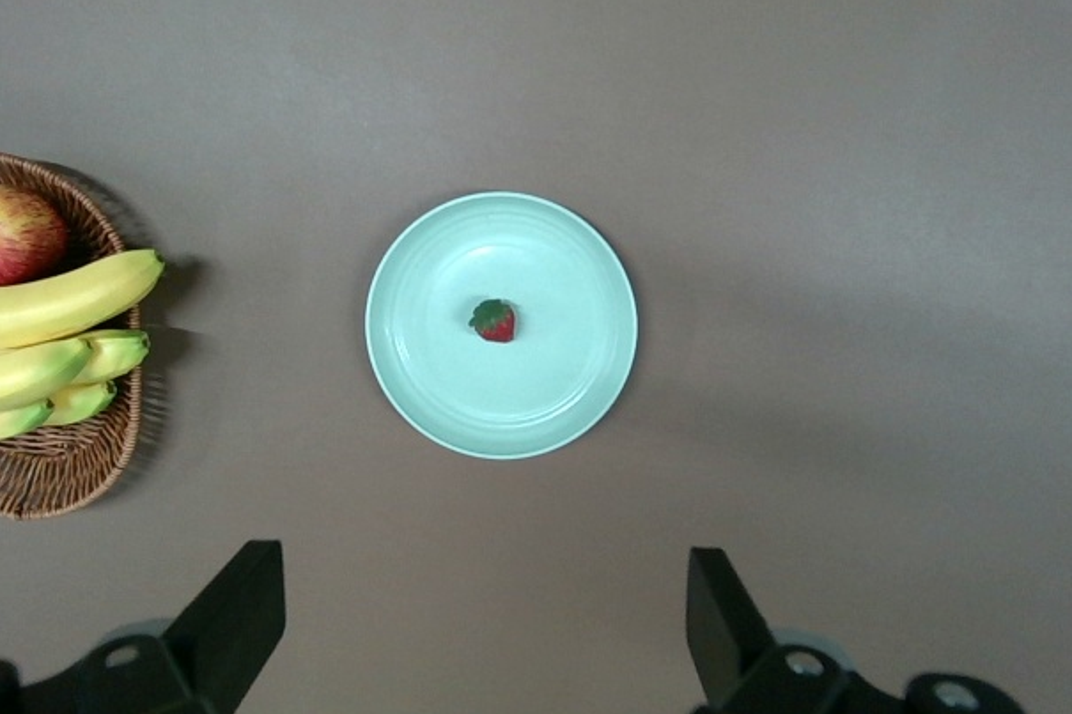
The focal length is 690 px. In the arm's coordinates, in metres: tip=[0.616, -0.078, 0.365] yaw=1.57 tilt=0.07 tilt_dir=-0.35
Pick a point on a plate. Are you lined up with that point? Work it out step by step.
Plate: pixel (521, 397)
Going straight down, the gripper lands at: (527, 336)
Offset right in the picture ≈ -0.005 m
Offset up in the picture ≈ -0.047 m
Picture right, in the arm's axes = (cos(yaw), sin(yaw)) = (cos(1.57), sin(1.57)) = (0.001, 1.000)
Picture up, in the arm's axes = (-sin(yaw), cos(yaw)) = (-1.000, 0.001)
Move = offset right · picture right + offset up · picture up = -0.005 · (0.001, 1.000) + (-0.047) · (-1.000, 0.001) = (0.047, -0.005) m
New position = tip + move = (0.616, -0.078) + (0.047, -0.005) = (0.663, -0.083) m
Length of the move = √(0.047² + (-0.005)²) = 0.047 m
Lined up (within 0.02 m)? 0.047 ≥ 0.02, so no
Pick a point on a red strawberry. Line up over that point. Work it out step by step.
Red strawberry: pixel (495, 319)
Going straight down, the gripper lands at: (527, 336)
Offset right in the picture ≈ -0.022 m
Offset up in the picture ≈ 0.017 m
Picture right, in the arm's axes = (cos(yaw), sin(yaw)) = (cos(1.57), sin(1.57)) = (0.001, 1.000)
Picture up, in the arm's axes = (-sin(yaw), cos(yaw)) = (-1.000, 0.001)
Move = offset right · picture right + offset up · picture up = -0.022 · (0.001, 1.000) + 0.017 · (-1.000, 0.001) = (-0.017, -0.022) m
New position = tip + move = (0.616, -0.078) + (-0.017, -0.022) = (0.599, -0.100) m
Length of the move = √((-0.017)² + (-0.022)²) = 0.028 m
Lined up before moving (within 0.02 m)? 0.028 ≥ 0.02, so no
